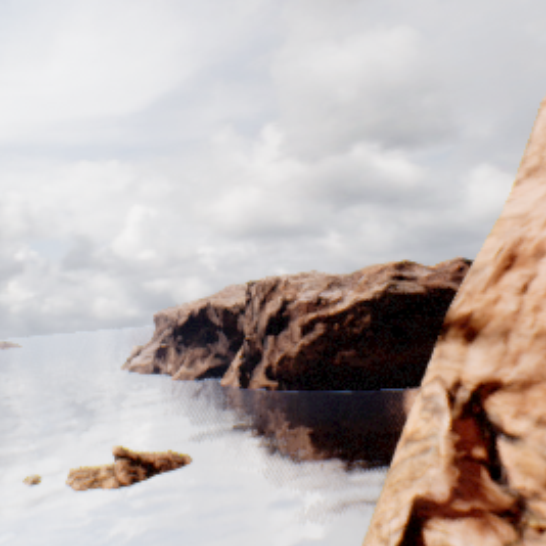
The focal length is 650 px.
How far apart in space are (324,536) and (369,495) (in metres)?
7.66

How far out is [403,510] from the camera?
30.8 metres

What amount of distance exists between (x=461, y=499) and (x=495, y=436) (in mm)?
5346

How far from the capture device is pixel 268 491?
49.3m

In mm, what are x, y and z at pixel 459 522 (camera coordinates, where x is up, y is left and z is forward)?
(-9350, -7147, 29981)

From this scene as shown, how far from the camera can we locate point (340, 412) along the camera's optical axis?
253 feet

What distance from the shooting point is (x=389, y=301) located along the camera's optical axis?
83921 mm

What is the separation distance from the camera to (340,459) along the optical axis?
56730 mm

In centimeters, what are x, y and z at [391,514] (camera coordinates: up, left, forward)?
(-970, -478, 3171)

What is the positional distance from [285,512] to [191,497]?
7.69 metres

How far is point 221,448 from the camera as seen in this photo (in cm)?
6335

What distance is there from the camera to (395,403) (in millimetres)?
79679

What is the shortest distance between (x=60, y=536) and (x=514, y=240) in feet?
104

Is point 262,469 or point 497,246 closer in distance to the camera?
point 497,246

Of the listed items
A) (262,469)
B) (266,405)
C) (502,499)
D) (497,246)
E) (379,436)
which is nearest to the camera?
(502,499)

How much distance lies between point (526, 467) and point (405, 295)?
49.1 metres

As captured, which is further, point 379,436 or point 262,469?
point 379,436

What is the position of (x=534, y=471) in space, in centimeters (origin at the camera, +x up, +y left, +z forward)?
(-834, -1160, 3398)

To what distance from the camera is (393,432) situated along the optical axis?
65.2 m

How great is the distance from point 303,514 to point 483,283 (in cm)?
1796

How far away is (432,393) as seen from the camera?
3664cm

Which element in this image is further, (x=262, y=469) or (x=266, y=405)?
(x=266, y=405)

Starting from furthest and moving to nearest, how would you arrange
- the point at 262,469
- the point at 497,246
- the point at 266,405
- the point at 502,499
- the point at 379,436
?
the point at 266,405
the point at 379,436
the point at 262,469
the point at 497,246
the point at 502,499
